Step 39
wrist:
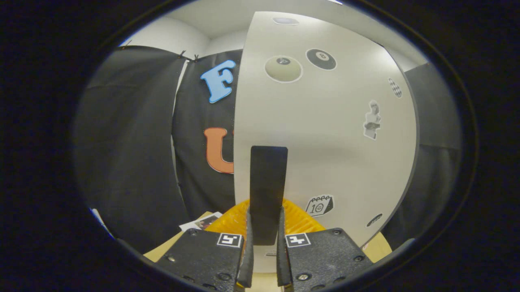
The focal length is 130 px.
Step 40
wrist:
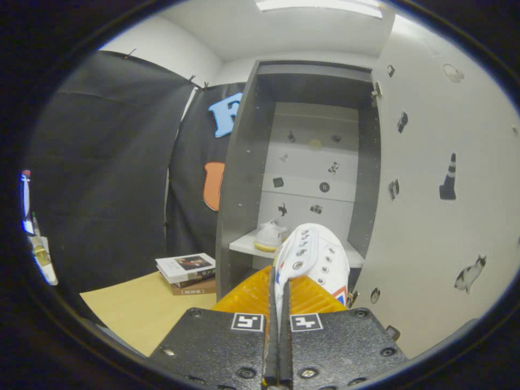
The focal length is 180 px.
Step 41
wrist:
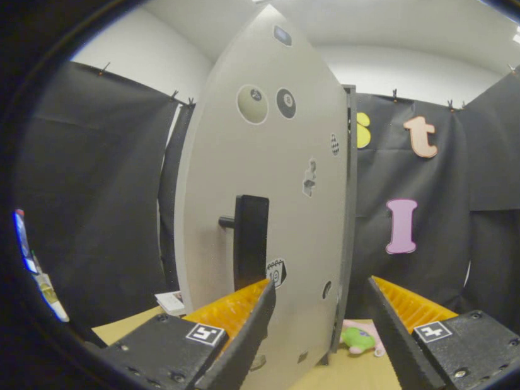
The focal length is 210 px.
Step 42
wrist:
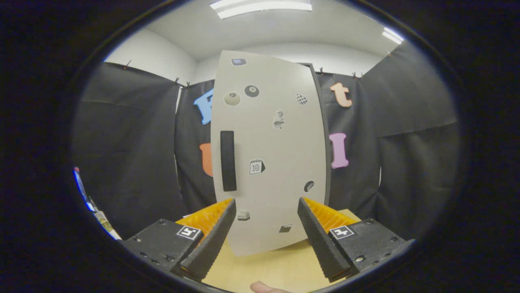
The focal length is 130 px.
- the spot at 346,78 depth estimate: 93.9 centimetres
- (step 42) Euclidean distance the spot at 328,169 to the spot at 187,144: 101.9 centimetres
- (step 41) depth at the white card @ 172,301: 69.2 centimetres
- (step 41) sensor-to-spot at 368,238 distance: 89.0 centimetres
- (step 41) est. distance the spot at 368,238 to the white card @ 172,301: 97.3 centimetres
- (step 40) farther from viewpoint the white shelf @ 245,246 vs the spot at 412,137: the white shelf @ 245,246
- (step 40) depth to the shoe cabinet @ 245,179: 51.4 centimetres
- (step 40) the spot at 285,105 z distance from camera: 67.6 centimetres
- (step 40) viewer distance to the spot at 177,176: 100.9 centimetres
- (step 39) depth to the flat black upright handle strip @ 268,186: 11.9 centimetres
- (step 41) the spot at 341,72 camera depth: 124.8 centimetres
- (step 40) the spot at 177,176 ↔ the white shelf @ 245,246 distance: 79.7 centimetres
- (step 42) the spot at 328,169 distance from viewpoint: 44.5 centimetres
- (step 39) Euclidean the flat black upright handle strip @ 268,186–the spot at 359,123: 15.4 centimetres
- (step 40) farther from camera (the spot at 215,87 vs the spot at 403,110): the spot at 215,87
